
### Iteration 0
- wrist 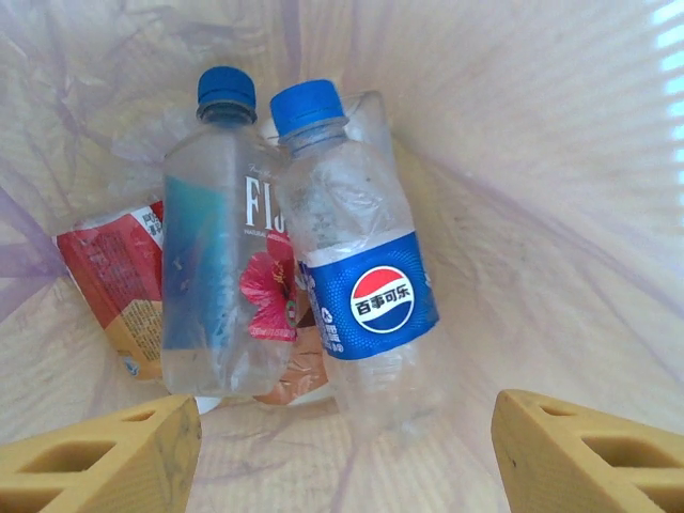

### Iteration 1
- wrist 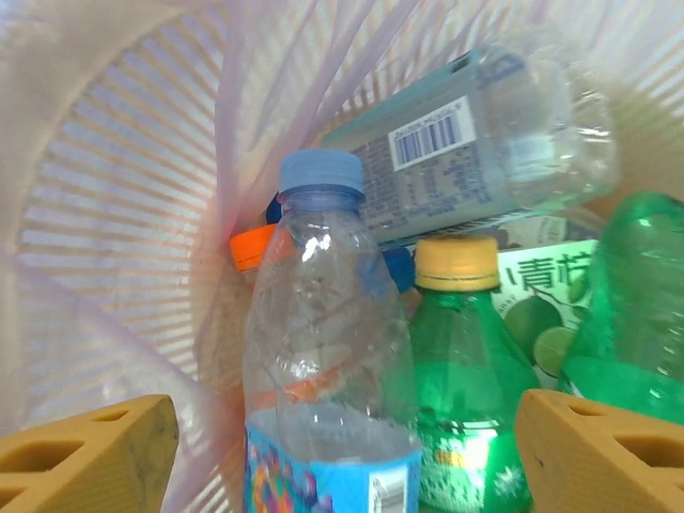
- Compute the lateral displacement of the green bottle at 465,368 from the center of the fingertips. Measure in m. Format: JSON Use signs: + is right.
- {"right_m": 0.043}
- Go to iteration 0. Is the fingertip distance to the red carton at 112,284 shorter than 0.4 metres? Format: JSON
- {"answer": true}
